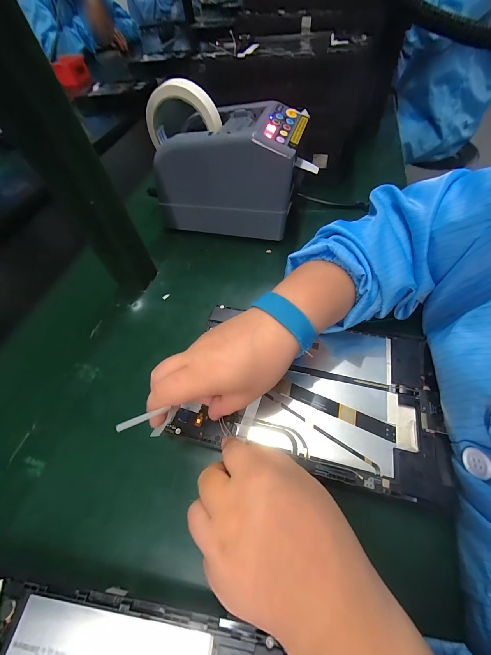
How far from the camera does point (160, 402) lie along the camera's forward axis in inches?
6.99

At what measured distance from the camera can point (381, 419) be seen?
0.736 feet

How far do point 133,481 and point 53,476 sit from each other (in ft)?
0.242

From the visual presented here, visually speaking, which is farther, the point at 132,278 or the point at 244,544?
the point at 132,278

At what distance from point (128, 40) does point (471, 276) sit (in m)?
2.066

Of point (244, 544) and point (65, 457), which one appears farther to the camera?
point (65, 457)

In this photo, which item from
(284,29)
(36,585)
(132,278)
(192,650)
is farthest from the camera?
(284,29)

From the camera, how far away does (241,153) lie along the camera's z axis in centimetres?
29.9

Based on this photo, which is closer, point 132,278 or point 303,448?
point 303,448

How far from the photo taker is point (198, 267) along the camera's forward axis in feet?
1.223

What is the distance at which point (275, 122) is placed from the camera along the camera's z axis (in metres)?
0.305

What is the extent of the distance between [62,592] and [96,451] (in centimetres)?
9.4

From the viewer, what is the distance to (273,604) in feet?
0.416

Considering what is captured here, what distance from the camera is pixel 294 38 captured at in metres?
0.443

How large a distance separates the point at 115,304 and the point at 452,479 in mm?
388

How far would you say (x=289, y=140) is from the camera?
29.1 cm

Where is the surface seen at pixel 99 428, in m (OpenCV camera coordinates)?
(-0.144, 0.099, 0.255)

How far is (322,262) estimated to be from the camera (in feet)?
0.768

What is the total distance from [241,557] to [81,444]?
193 millimetres

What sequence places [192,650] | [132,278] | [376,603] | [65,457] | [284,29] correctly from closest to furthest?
[376,603]
[192,650]
[65,457]
[132,278]
[284,29]

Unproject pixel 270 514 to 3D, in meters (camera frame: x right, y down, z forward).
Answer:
(0.013, 0.099, 0.136)

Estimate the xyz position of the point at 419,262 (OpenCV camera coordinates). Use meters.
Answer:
(0.154, -0.057, 0.228)

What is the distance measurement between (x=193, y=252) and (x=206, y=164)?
0.379ft
